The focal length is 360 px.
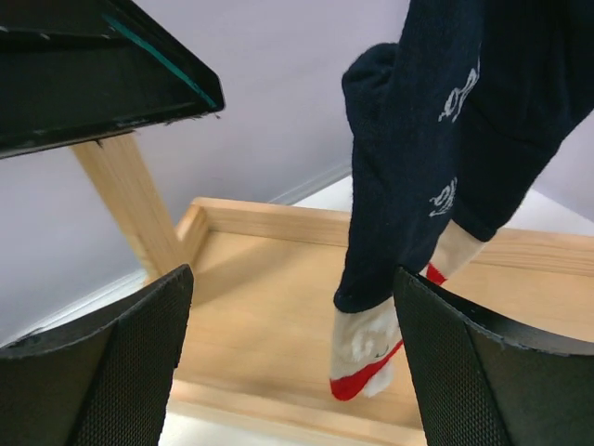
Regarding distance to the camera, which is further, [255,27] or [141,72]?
[255,27]

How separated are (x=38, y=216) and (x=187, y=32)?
0.255 m

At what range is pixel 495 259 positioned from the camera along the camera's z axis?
412 mm

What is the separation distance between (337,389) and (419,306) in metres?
0.081

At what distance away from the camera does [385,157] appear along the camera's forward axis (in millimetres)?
110

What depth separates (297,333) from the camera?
0.376 metres

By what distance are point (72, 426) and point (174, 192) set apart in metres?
0.431

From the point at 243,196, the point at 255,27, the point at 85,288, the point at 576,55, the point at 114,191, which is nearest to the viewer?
the point at 576,55

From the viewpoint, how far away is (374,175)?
11.4cm

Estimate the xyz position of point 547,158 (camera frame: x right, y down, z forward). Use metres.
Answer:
(0.099, -0.026, 0.141)

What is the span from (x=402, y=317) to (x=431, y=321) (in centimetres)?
3.0

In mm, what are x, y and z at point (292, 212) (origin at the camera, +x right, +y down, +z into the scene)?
(-3, -14, 436)

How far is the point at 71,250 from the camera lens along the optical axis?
436 millimetres

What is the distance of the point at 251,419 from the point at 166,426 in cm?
9.3

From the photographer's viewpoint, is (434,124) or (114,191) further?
(114,191)

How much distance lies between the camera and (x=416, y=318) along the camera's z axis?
0.398 ft

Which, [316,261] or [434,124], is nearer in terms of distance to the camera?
[434,124]

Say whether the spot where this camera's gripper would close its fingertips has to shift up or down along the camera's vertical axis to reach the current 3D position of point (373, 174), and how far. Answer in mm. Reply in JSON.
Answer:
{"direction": "up", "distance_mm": 36}

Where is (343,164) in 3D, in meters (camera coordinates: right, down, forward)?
(0.086, -0.105, 0.645)

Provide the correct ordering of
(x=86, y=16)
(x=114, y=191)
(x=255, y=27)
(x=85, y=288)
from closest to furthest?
(x=86, y=16)
(x=114, y=191)
(x=255, y=27)
(x=85, y=288)

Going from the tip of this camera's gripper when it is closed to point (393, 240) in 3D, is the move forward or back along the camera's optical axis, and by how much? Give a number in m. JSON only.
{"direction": "back", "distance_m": 0.019}

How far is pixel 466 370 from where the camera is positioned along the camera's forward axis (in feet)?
0.281

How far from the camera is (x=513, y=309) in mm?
378

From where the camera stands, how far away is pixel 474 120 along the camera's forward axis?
0.146 meters

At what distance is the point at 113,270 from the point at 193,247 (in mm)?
134

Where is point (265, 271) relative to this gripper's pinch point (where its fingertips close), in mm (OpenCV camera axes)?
(-33, 36, 284)

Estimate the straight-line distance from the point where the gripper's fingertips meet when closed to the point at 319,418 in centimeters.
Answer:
18.2
